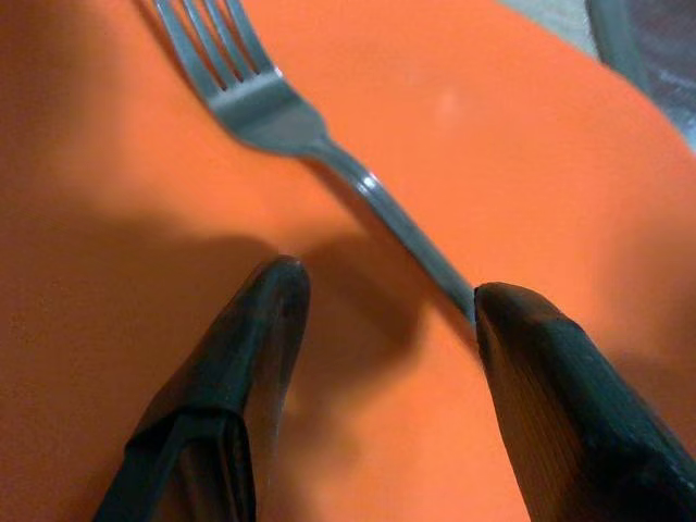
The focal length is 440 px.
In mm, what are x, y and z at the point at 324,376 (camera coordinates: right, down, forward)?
(-7, 27, 105)

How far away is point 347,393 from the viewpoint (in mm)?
105

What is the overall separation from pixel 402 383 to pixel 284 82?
89 mm

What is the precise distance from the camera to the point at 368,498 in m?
0.097

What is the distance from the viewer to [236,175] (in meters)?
0.117

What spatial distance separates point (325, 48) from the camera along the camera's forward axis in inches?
5.43

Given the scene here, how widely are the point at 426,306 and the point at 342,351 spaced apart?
1.02 inches

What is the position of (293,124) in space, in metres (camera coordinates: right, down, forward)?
(-0.017, -0.038, 0.123)

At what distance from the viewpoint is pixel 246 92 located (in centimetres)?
12.3

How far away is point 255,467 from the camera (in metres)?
0.068

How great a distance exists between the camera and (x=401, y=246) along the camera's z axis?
0.120 metres

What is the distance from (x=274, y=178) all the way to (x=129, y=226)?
0.038 m

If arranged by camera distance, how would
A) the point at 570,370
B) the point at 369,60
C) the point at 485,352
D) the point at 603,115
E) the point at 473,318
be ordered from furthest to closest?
the point at 603,115
the point at 369,60
the point at 473,318
the point at 485,352
the point at 570,370

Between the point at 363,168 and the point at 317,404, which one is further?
the point at 363,168

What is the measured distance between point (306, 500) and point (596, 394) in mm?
64

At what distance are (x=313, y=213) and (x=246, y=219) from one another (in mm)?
18

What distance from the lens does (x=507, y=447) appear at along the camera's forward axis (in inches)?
3.37

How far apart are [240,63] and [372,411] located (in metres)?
0.100

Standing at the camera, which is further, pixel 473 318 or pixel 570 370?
pixel 473 318

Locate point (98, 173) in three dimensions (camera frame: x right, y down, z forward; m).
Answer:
(-0.061, -0.021, 0.105)

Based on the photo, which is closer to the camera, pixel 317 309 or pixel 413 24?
pixel 317 309

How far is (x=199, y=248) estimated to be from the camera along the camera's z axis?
4.23 inches

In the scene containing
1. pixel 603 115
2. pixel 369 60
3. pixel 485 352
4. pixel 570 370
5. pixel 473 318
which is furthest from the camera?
pixel 603 115
